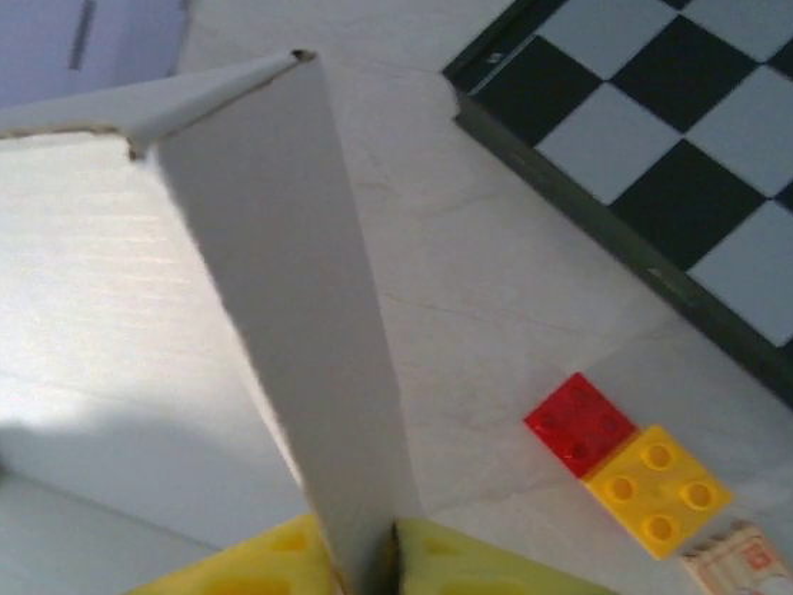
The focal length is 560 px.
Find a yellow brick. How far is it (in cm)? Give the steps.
Pixel: (655, 488)
Endpoints: (623, 525), (692, 456)
Size in pixels = √((692 − 623)² + (525 − 456)²) = 98 px
Physical size ≈ 3.2 cm
Distance = focal length × physical size ÷ size in pixels = 560 × 3.2 ÷ 98 = 18.3 cm
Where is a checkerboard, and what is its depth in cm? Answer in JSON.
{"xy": [670, 99], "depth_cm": 22.5}
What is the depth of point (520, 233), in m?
0.274
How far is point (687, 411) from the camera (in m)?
0.237
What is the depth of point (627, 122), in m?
0.228
